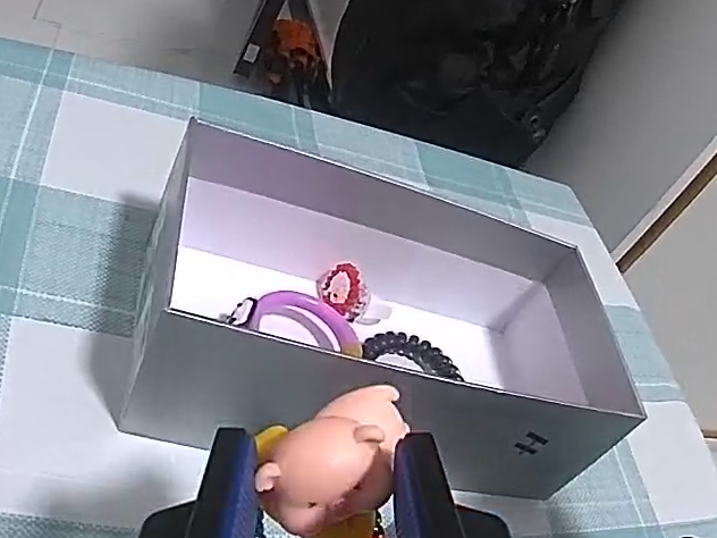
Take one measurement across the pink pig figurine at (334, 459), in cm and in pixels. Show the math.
Physical size: about 1.9 cm
Opposite edges: (315, 415), (358, 513)
Size in the image = sqrt((358 - 315)^2 + (513 - 415)^2) = 107 px
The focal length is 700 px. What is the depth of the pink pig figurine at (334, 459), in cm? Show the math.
Depth = focal length * physical size / size in the image = 700 * 1.9 / 107 = 12.4 cm
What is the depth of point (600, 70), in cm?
59.0
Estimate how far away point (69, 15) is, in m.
1.157
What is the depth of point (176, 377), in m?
0.200
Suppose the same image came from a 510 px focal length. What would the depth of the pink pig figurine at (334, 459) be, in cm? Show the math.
Depth = focal length * physical size / size in the image = 510 * 1.9 / 107 = 9.1 cm
